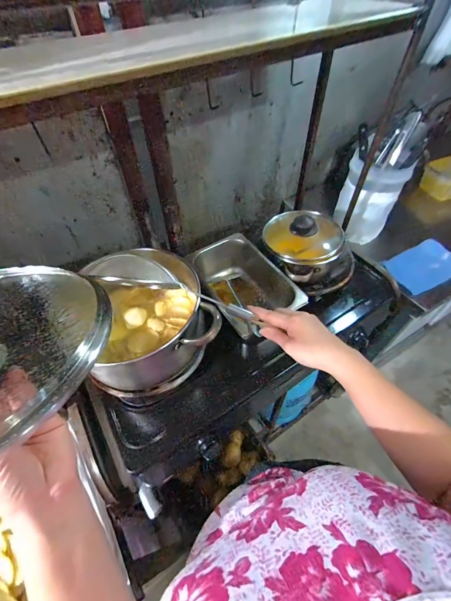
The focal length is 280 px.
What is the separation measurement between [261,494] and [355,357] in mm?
212

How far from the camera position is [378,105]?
0.747 meters

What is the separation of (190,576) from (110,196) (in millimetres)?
683

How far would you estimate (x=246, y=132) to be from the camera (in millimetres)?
765

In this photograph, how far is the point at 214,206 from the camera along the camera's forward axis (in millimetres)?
875

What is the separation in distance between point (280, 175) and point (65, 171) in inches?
26.07

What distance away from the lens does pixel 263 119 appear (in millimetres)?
767

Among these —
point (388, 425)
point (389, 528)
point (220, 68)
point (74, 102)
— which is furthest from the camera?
point (220, 68)

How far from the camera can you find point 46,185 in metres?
0.569

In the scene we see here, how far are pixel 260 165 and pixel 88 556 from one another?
0.934 meters

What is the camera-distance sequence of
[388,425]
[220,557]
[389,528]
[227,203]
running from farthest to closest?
[227,203], [388,425], [220,557], [389,528]

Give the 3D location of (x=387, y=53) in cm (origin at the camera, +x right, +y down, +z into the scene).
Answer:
(39.3, -59.9, 67.6)

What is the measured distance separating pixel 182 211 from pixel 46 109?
1.230ft

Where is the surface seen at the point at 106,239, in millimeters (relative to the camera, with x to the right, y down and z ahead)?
(-312, -160, 730)

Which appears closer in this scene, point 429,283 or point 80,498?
point 80,498

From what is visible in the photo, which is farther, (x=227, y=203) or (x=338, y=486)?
(x=227, y=203)

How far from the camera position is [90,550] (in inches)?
9.96

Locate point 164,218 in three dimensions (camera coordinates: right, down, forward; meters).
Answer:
(-0.171, -0.228, 0.780)

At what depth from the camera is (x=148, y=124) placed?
0.602 metres

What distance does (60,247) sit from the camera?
66.8 centimetres

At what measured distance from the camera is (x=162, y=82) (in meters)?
0.556

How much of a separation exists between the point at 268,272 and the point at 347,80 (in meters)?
0.648

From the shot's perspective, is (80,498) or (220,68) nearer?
(80,498)
